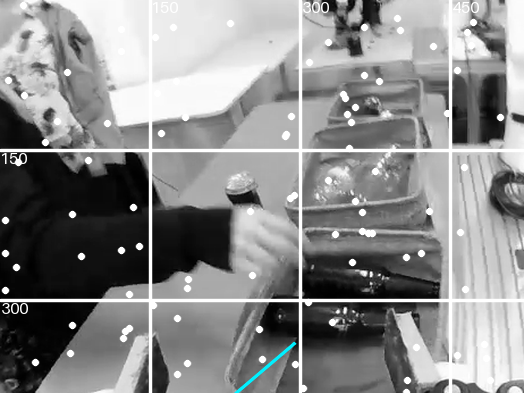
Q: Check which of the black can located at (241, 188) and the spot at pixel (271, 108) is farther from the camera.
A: spot at pixel (271, 108)
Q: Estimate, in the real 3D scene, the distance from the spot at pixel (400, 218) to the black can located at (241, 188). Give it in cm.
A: 25.1
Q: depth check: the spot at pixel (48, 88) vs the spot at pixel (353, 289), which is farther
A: spot at pixel (48, 88)
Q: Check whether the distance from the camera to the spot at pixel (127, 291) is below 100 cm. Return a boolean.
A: True
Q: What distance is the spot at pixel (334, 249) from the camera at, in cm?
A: 58.8
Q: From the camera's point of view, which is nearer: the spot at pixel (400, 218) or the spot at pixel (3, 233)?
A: spot at pixel (3, 233)
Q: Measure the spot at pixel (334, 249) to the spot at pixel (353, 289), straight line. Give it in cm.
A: 7.4
